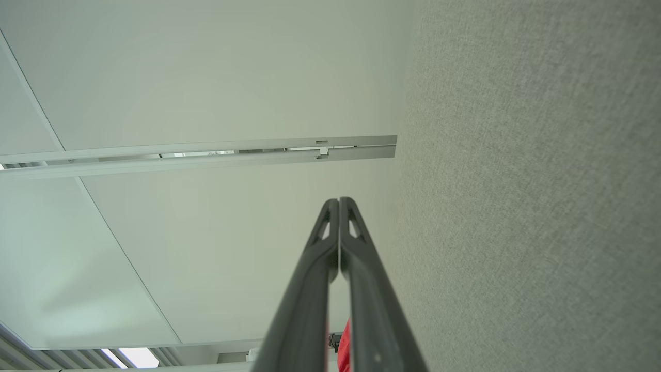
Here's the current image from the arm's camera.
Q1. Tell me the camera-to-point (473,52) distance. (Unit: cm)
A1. 19.7 centimetres from the camera.

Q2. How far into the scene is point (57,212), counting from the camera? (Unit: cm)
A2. 82.1 centimetres, roughly.

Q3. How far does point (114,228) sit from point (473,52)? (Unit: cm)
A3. Best guess: 114.0 centimetres.

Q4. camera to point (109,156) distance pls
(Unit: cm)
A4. Point (109,156) sits about 74.7 centimetres away.

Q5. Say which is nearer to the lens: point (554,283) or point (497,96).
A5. Point (554,283) sits closer.

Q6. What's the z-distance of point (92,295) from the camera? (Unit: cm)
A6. 103.1 centimetres from the camera.

